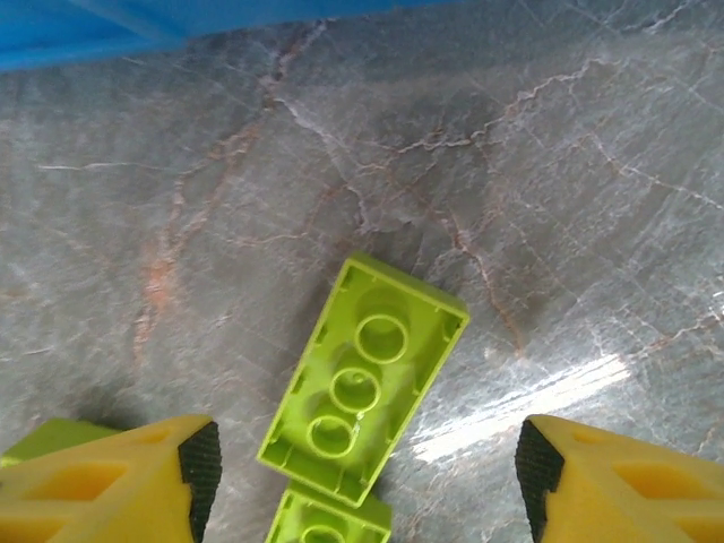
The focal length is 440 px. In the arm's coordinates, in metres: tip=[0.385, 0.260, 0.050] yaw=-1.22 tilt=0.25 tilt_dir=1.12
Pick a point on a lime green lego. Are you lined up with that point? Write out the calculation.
Lime green lego: pixel (388, 328)
Spot straight below the gripper: (382, 385)
Gap right in the picture ≈ 0.001 m
Gap up in the picture ≈ 0.015 m
Picture right, in the arm's axes = (cos(yaw), sin(yaw)) = (cos(-1.22), sin(-1.22)) = (0.344, -0.939)
Picture up, in the arm's axes = (-sin(yaw), cos(yaw)) = (0.939, 0.344)
Move = gap right * picture right + gap up * picture up = 0.001 * (0.344, -0.939) + 0.015 * (0.939, 0.344) = (0.014, 0.004) m
Goal = tip + move = (0.385, 0.260) + (0.014, 0.004) = (0.399, 0.264) m
Distance to move = sqrt(0.014^2 + 0.004^2) = 0.015 m
Lined up (within 0.02 m)? 0.015 < 0.02, so yes
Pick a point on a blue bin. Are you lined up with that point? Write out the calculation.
Blue bin: pixel (43, 33)
Spot straight below the gripper: (382, 385)
Gap right in the picture ≈ -0.056 m
Gap up in the picture ≈ 0.078 m
Picture right, in the arm's axes = (cos(yaw), sin(yaw)) = (cos(-1.22), sin(-1.22)) = (0.344, -0.939)
Picture up, in the arm's axes = (-sin(yaw), cos(yaw)) = (0.939, 0.344)
Move = gap right * picture right + gap up * picture up = -0.056 * (0.344, -0.939) + 0.078 * (0.939, 0.344) = (0.054, 0.079) m
Goal = tip + move = (0.385, 0.260) + (0.054, 0.079) = (0.439, 0.339) m
Distance to move = sqrt(0.054^2 + 0.079^2) = 0.096 m
Lined up (within 0.02 m)? 0.096 >= 0.02, so no
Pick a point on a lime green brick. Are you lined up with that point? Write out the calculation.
Lime green brick: pixel (59, 434)
Spot straight below the gripper: (382, 385)
Gap right in the picture ≈ -0.096 m
Gap up in the picture ≈ -0.024 m
Picture right, in the arm's axes = (cos(yaw), sin(yaw)) = (cos(-1.22), sin(-1.22)) = (0.344, -0.939)
Picture up, in the arm's axes = (-sin(yaw), cos(yaw)) = (0.939, 0.344)
Move = gap right * picture right + gap up * picture up = -0.096 * (0.344, -0.939) + (-0.024) * (0.939, 0.344) = (-0.056, 0.082) m
Goal = tip + move = (0.385, 0.260) + (-0.056, 0.082) = (0.329, 0.342) m
Distance to move = sqrt((-0.056)^2 + 0.082^2) = 0.099 m
Lined up (within 0.02 m)? 0.099 >= 0.02, so no
